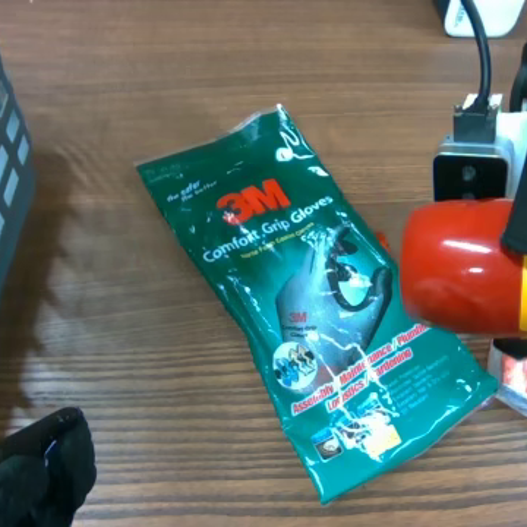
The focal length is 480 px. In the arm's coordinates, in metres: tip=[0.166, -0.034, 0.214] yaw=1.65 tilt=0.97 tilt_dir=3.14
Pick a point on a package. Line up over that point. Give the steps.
Package: pixel (374, 379)
Going straight down, the gripper lands at: (275, 498)
Offset right in the picture ≈ 0.060 m
Offset up in the picture ≈ 0.070 m
Picture right, in the arm's axes = (cos(yaw), sin(yaw)) = (cos(1.65), sin(1.65)) = (-0.079, 0.997)
Picture up, in the arm's axes = (-sin(yaw), cos(yaw)) = (-0.997, -0.079)
Move = offset right · picture right + offset up · picture up = 0.060 · (-0.079, 0.997) + 0.070 · (-0.997, -0.079) = (-0.075, 0.054) m
Target = tip + move = (0.166, -0.034) + (-0.075, 0.054) = (0.091, 0.020) m
Distance to move = √((-0.075)² + 0.054²) = 0.092 m
Lined up before the move (within 0.02 m)? 0.092 ≥ 0.02, so no
